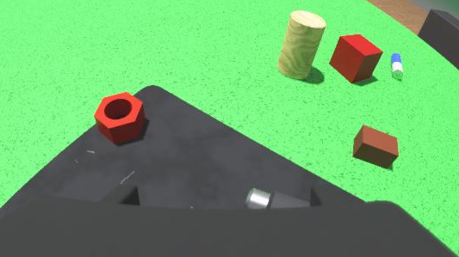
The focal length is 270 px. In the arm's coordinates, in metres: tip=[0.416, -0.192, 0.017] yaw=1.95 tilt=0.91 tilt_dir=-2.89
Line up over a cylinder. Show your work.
Cylinder: pixel (301, 44)
Spot straight below the gripper: (217, 237)
Gap right in the image ≈ 0.063 m
Gap up in the image ≈ 0.156 m
Image right, in the arm's axes = (cos(yaw), sin(yaw)) = (cos(1.95), sin(1.95)) = (-0.370, 0.929)
Image up, in the arm's axes = (-sin(yaw), cos(yaw)) = (-0.929, -0.370)
Move = gap right × image right + gap up × image up = 0.063 × (-0.370, 0.929) + 0.156 × (-0.929, -0.370) = (-0.168, 0.001) m
New position = tip + move = (0.416, -0.192) + (-0.168, 0.001) = (0.248, -0.191) m
Distance to move = √((-0.168)² + 0.001²) = 0.168 m
Lined up before the move (within 0.02 m)? 0.168 ≥ 0.02, so no
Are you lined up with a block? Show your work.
Block: pixel (375, 147)
Spot straight below the gripper: (217, 237)
Gap right in the image ≈ 0.114 m
Gap up in the image ≈ 0.061 m
Image right, in the arm's axes = (cos(yaw), sin(yaw)) = (cos(1.95), sin(1.95)) = (-0.370, 0.929)
Image up, in the arm's axes = (-sin(yaw), cos(yaw)) = (-0.929, -0.370)
Move = gap right × image right + gap up × image up = 0.114 × (-0.370, 0.929) + 0.061 × (-0.929, -0.370) = (-0.099, 0.083) m
New position = tip + move = (0.416, -0.192) + (-0.099, 0.083) = (0.317, -0.109) m
Distance to move = √((-0.099)² + 0.083²) = 0.129 m
Lined up (within 0.02 m)? 0.129 ≥ 0.02, so no
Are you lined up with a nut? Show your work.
Nut: pixel (117, 109)
Spot straight below the gripper: (217, 237)
Gap right in the image ≈ -0.081 m
Gap up in the image ≈ 0.085 m
Image right, in the arm's axes = (cos(yaw), sin(yaw)) = (cos(1.95), sin(1.95)) = (-0.370, 0.929)
Image up, in the arm's axes = (-sin(yaw), cos(yaw)) = (-0.929, -0.370)
Move = gap right × image right + gap up × image up = -0.081 × (-0.370, 0.929) + 0.085 × (-0.929, -0.370) = (-0.049, -0.107) m
New position = tip + move = (0.416, -0.192) + (-0.049, -0.107) = (0.367, -0.299) m
Distance to move = √((-0.049)² + (-0.107)²) = 0.118 m
Lined up (within 0.02 m)? 0.118 ≥ 0.02, so no
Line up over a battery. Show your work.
Battery: pixel (396, 66)
Spot straight below the gripper: (217, 237)
Gap right in the image ≈ 0.208 m
Gap up in the image ≈ 0.198 m
Image right, in the arm's axes = (cos(yaw), sin(yaw)) = (cos(1.95), sin(1.95)) = (-0.370, 0.929)
Image up, in the arm's axes = (-sin(yaw), cos(yaw)) = (-0.929, -0.370)
Move = gap right × image right + gap up × image up = 0.208 × (-0.370, 0.929) + 0.198 × (-0.929, -0.370) = (-0.261, 0.120) m
New position = tip + move = (0.416, -0.192) + (-0.261, 0.120) = (0.155, -0.072) m
Distance to move = √((-0.261)² + 0.120²) = 0.287 m
Lined up before the move (within 0.02 m)? 0.287 ≥ 0.02, so no
